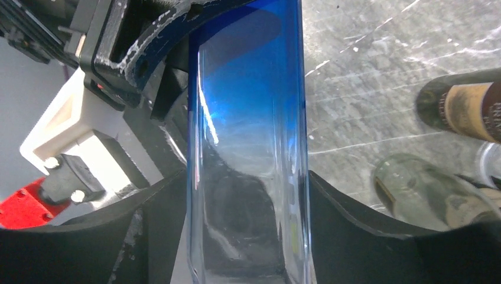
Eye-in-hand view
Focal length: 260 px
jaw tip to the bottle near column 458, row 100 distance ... 10 in
